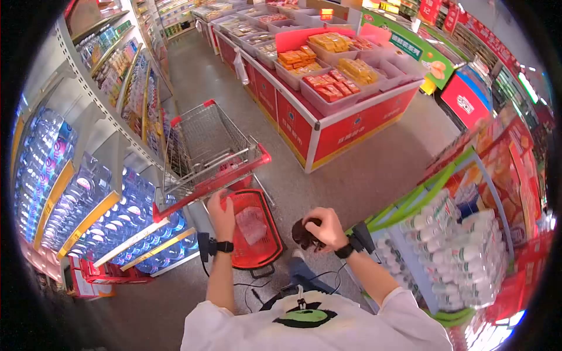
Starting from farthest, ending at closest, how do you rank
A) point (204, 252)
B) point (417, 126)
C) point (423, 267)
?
point (417, 126) → point (423, 267) → point (204, 252)

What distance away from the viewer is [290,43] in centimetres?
96.3

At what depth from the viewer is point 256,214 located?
1.380 metres

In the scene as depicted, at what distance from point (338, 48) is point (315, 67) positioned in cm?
25.8

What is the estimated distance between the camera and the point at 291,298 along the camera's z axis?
41.2cm

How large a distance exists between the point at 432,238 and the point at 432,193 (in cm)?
14.1

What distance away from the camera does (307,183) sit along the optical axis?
1521 millimetres

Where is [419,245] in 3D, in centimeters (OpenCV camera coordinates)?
(45.9, 24.8, 45.4)

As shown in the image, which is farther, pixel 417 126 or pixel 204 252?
pixel 417 126

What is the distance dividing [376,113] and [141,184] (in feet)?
6.203

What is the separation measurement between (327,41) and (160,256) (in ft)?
6.012

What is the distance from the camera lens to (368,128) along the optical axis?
147.4cm

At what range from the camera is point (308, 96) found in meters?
0.998

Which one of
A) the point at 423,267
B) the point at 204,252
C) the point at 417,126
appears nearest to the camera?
the point at 204,252

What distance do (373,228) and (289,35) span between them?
1211 millimetres

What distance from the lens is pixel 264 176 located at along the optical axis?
1.569 metres

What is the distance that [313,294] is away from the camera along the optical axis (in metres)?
0.428

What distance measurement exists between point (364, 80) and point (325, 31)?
477 mm

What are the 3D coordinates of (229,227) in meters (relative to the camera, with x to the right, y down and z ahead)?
(-0.133, 0.127, 0.398)

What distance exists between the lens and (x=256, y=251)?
118.4 centimetres

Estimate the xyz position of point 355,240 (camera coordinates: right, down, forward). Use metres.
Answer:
(0.139, 0.134, 0.324)
